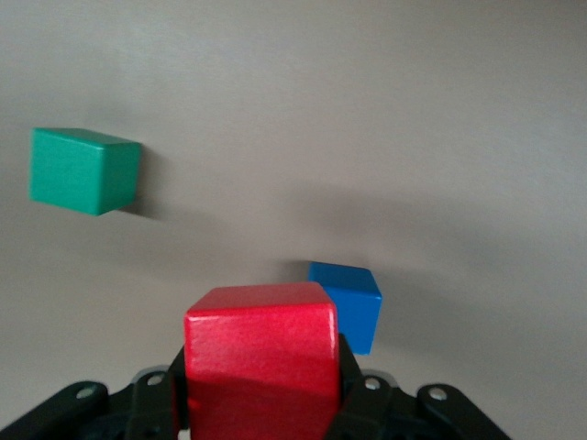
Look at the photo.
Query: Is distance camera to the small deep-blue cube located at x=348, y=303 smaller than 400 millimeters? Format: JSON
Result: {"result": true}
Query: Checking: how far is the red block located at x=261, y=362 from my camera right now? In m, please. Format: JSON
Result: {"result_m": 0.119}
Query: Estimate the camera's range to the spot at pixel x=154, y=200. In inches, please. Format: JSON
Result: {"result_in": 11.2}
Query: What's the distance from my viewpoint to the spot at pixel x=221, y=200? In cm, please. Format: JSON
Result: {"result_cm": 28.1}
